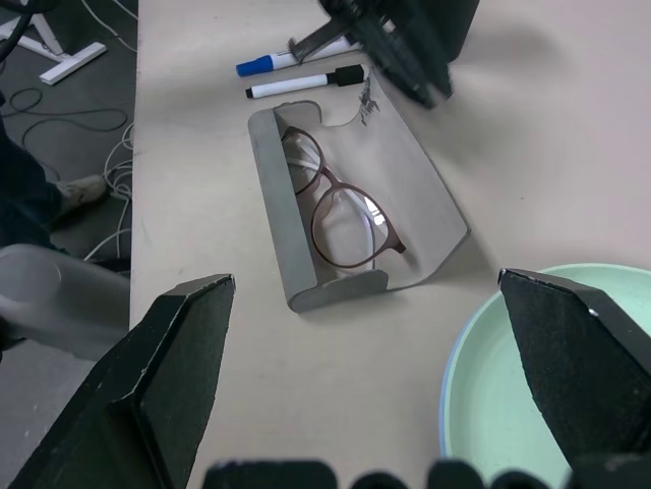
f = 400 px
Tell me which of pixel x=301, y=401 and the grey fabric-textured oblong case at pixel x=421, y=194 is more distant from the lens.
the grey fabric-textured oblong case at pixel x=421, y=194
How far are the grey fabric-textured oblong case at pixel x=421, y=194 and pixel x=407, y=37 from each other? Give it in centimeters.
9.4 centimeters
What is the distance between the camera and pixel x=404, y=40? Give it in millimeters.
238 millimeters
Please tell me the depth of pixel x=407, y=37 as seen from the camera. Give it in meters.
0.237 meters
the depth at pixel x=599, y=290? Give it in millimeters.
77 millimeters
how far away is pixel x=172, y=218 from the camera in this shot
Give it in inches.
10.2 inches
